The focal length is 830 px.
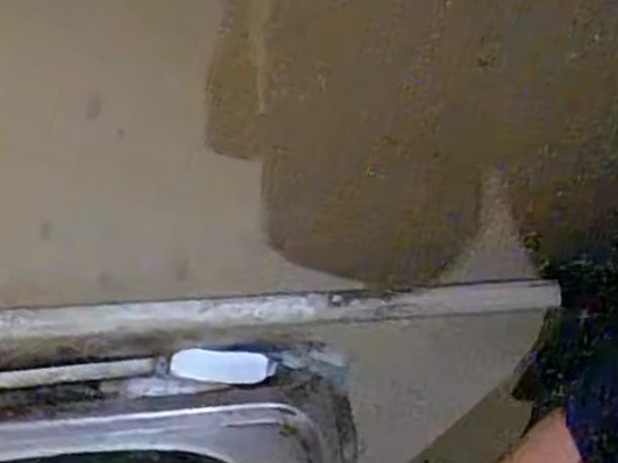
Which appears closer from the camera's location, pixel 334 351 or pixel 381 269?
pixel 381 269

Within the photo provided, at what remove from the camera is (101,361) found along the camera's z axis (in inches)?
26.04

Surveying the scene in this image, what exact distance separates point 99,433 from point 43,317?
134mm

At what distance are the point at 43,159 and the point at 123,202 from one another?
0.202ft

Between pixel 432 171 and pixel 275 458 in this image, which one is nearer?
pixel 432 171

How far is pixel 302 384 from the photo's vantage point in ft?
2.19

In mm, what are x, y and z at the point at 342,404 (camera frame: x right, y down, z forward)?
(27, 138, 664)

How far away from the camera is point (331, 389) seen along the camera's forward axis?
2.205 ft

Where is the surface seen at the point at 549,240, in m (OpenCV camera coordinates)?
(0.180, 0.007, 0.624)

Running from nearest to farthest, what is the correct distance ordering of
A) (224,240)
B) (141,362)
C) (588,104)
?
(588,104) → (224,240) → (141,362)

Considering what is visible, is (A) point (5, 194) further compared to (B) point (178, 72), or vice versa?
(A) point (5, 194)

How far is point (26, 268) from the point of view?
0.58 m

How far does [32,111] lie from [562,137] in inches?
13.16

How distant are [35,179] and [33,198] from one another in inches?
0.66

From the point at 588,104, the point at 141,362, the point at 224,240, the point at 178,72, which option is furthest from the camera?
the point at 141,362

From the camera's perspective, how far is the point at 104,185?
537 millimetres

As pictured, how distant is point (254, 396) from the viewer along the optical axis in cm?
65.8

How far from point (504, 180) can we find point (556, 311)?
10.4 cm

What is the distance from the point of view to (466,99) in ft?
1.68

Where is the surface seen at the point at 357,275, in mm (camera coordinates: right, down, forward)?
(37, 33, 635)

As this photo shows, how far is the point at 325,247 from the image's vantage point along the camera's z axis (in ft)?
2.00

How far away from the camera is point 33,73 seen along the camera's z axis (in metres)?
0.46

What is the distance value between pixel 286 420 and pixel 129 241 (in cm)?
19.0
